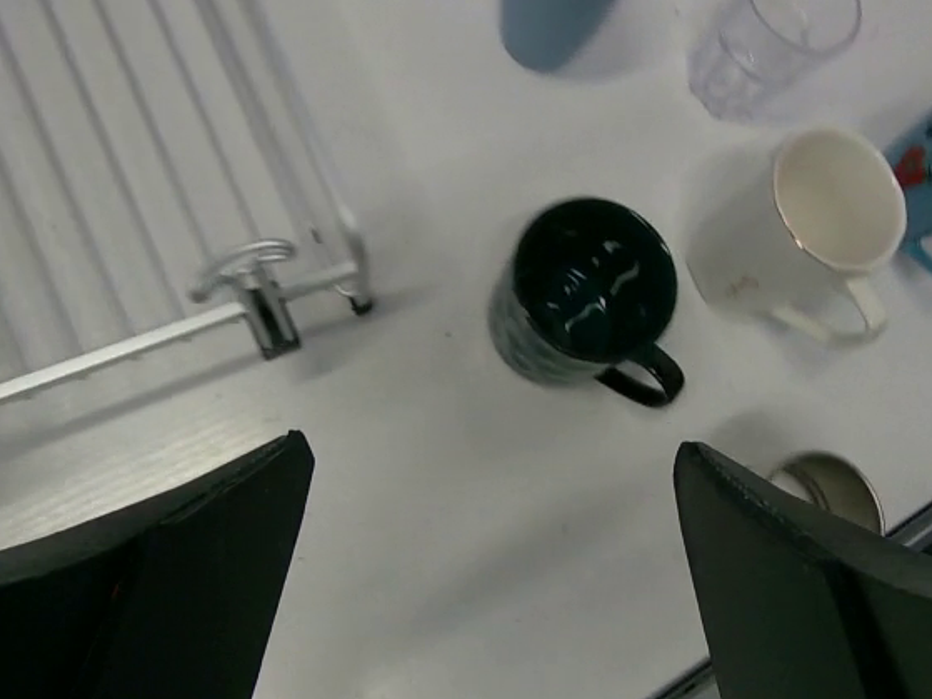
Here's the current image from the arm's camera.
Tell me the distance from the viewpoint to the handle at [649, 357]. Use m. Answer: That's 0.343 meters.
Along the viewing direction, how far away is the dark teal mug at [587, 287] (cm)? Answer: I'd estimate 39.9 centimeters.
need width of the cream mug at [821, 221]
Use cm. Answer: It's about 8.7 centimeters across.
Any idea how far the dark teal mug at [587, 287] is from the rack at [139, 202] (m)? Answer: It comes to 0.262 meters.
